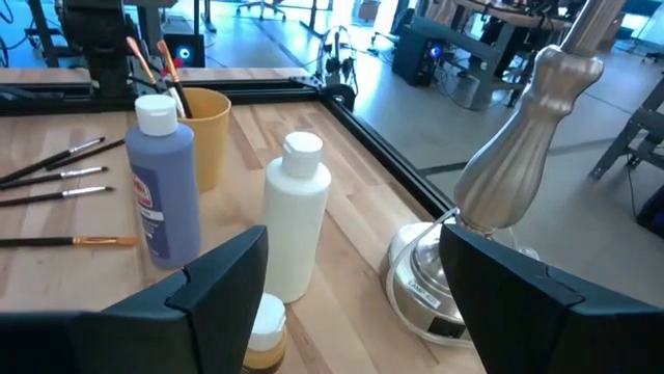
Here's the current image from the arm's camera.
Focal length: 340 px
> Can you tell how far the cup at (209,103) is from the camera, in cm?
41.2 centimetres
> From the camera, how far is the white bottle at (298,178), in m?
0.240 metres
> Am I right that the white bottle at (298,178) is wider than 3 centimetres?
Yes
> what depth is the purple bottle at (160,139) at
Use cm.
25.0 centimetres
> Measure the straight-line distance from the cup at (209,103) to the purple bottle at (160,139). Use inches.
6.9 inches
